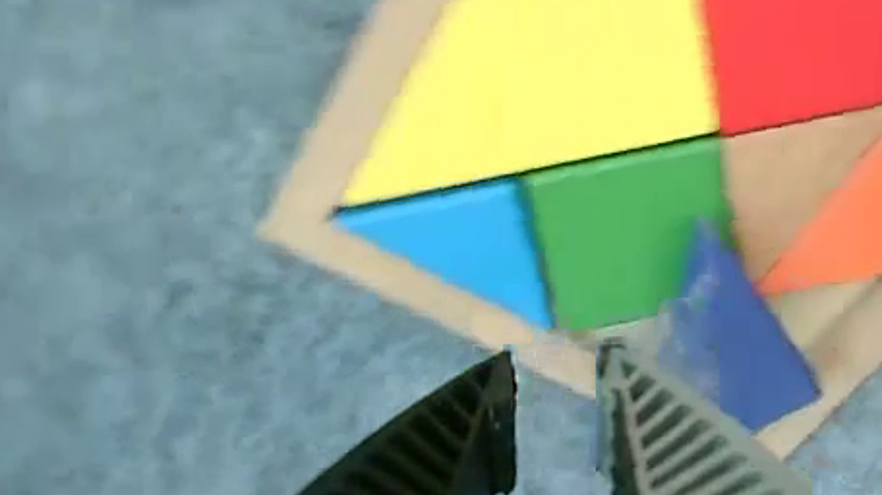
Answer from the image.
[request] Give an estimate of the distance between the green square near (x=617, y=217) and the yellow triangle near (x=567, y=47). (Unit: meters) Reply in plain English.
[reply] A straight line from the green square near (x=617, y=217) to the yellow triangle near (x=567, y=47) would be 0.033 meters long.
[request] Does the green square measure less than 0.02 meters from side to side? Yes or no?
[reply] No.
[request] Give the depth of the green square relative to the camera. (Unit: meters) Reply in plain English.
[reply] Measured from the camera, the green square is 0.161 meters away.
